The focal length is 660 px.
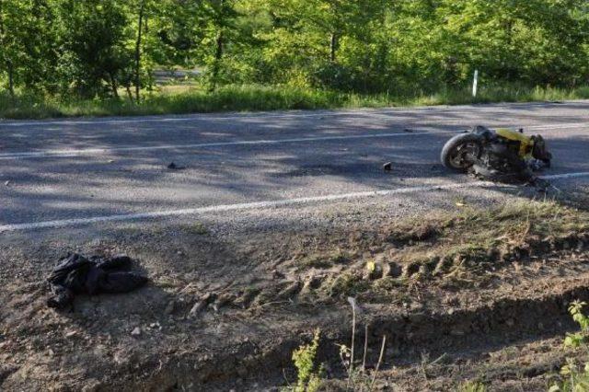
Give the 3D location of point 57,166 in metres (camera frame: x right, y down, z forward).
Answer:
(-2.71, -0.34, 7.54)

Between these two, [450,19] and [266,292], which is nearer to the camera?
[266,292]

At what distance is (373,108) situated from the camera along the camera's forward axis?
1449 centimetres

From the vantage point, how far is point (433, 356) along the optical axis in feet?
14.5

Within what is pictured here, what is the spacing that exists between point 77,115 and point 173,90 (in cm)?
816

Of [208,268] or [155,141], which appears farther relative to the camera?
[155,141]

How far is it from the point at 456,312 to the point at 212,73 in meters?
16.7

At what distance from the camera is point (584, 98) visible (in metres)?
18.3

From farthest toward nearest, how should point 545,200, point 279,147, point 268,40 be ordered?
point 268,40 → point 279,147 → point 545,200

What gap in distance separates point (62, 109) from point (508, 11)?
53.5 ft

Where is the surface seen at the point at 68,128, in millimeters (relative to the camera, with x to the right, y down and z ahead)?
(-3502, -1048, 10227)

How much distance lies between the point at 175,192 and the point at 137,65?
10717mm

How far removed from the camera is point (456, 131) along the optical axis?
10828mm

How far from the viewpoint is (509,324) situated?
479 cm

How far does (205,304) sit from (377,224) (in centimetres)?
197

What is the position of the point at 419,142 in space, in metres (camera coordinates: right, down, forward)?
(1.82, -0.79, 9.65)

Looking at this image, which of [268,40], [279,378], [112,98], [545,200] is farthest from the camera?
[268,40]

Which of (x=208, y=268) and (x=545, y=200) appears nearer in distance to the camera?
(x=208, y=268)

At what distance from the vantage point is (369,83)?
19.4 metres

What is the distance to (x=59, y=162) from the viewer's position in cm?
772

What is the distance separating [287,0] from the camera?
64.4ft

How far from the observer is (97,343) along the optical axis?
399cm

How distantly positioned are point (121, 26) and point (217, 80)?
4.28 meters
